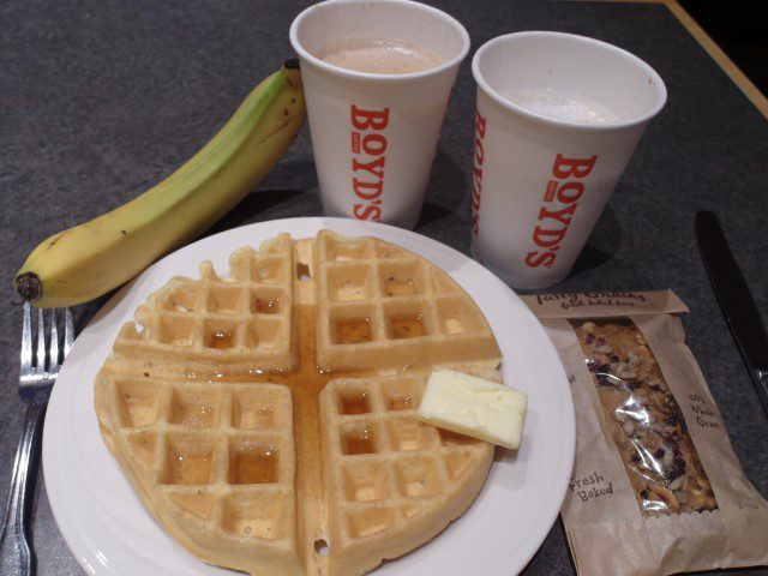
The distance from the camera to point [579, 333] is 38.6 cm.
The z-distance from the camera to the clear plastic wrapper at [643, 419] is 35.7 cm.
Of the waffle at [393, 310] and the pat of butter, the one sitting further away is the waffle.
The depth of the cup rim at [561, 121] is 32.6 cm.
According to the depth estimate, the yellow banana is 38.1 cm from the camera.
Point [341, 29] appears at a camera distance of 38.2 cm.
